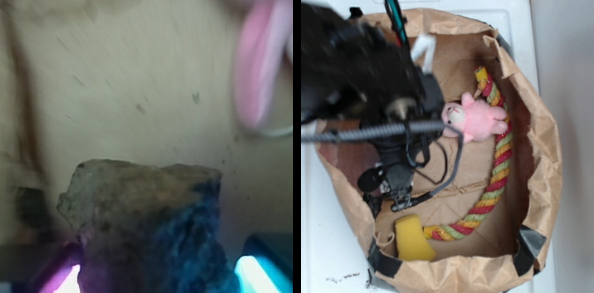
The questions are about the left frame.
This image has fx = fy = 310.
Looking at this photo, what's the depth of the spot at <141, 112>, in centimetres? 10.0
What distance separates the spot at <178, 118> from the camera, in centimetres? 9.9
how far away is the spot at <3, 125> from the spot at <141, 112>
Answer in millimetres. 48
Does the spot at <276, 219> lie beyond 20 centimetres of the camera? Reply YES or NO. NO
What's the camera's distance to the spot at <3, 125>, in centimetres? 10.5
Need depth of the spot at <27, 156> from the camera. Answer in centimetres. 10.6
